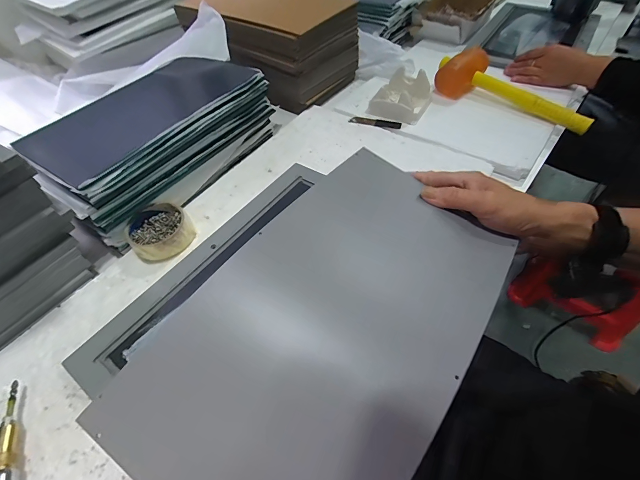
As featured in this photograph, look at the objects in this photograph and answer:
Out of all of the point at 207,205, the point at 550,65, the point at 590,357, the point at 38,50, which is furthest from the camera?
the point at 590,357

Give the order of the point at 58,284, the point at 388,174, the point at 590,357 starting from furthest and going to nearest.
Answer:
the point at 590,357 → the point at 58,284 → the point at 388,174

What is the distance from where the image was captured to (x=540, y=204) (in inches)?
13.10

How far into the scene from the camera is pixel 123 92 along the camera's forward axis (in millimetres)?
614

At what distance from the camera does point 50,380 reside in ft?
1.222

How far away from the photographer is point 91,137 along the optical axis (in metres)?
0.610

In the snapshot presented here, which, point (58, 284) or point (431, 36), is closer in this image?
point (58, 284)

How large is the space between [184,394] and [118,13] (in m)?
0.937

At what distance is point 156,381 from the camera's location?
361mm

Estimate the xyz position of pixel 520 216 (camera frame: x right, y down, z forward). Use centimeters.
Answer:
(19.9, -2.3, 32.4)

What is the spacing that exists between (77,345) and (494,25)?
1.300 meters

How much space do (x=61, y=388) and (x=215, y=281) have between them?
0.654ft

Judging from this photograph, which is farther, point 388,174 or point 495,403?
point 495,403

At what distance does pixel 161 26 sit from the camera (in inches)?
31.62

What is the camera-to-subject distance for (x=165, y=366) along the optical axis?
37.2 centimetres

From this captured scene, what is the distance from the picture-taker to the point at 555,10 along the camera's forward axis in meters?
1.029

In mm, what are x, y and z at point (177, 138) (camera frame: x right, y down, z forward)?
(-218, -155, 501)

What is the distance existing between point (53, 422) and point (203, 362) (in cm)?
15.6

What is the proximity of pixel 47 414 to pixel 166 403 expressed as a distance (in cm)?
12.6

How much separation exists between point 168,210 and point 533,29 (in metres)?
1.153

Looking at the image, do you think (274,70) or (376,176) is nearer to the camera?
(376,176)

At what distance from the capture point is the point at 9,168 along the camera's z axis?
0.344 metres

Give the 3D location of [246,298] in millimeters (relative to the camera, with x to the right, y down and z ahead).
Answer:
(-93, 74, 413)
